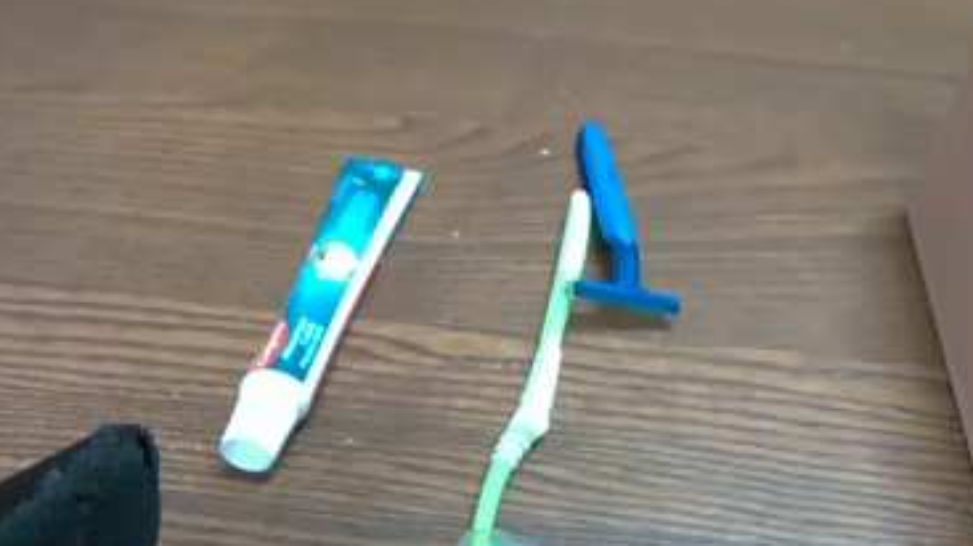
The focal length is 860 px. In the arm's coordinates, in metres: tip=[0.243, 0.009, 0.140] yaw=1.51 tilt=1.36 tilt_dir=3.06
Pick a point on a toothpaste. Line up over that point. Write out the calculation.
Toothpaste: at (324, 311)
Spot straight below the gripper: below the picture
Offset right in the picture ≈ -0.073 m
Offset up in the picture ≈ 0.142 m
Picture right, in the arm's axes = (cos(yaw), sin(yaw)) = (cos(1.51), sin(1.51)) = (0.061, 0.998)
Picture up, in the arm's axes = (-sin(yaw), cos(yaw)) = (-0.998, 0.061)
Move = offset right * picture right + offset up * picture up = -0.073 * (0.061, 0.998) + 0.142 * (-0.998, 0.061) = (-0.146, -0.064) m
Target = tip + move = (0.243, 0.009) + (-0.146, -0.064) = (0.097, -0.055) m
Distance to move = sqrt((-0.146)^2 + (-0.064)^2) = 0.159 m
Lined up already (within 0.02 m)? 0.159 >= 0.02, so no
